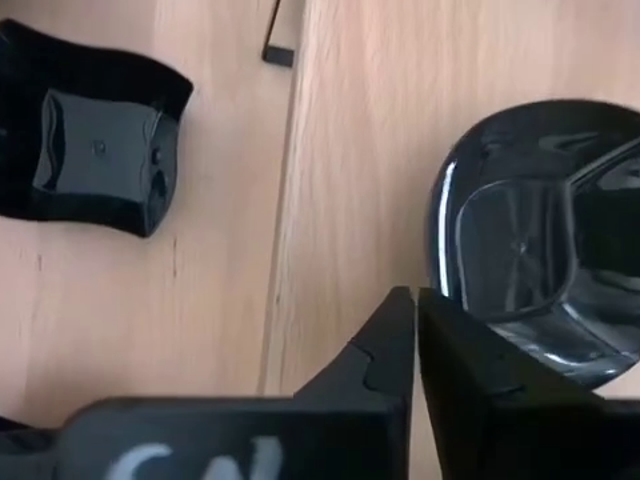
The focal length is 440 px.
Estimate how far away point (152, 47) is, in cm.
24.3
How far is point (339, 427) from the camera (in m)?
0.034
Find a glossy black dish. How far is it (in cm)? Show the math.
Location: (70, 158)
Opposite edges: (53, 219), (90, 49)
Apparent size = √((90 − 53)² + (219 − 49)²) = 174 px
Physical size ≈ 8.6 cm
Distance = focal length × physical size ÷ apparent size = 440 × 8.6 ÷ 174 = 21.7 cm
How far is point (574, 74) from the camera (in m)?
0.158
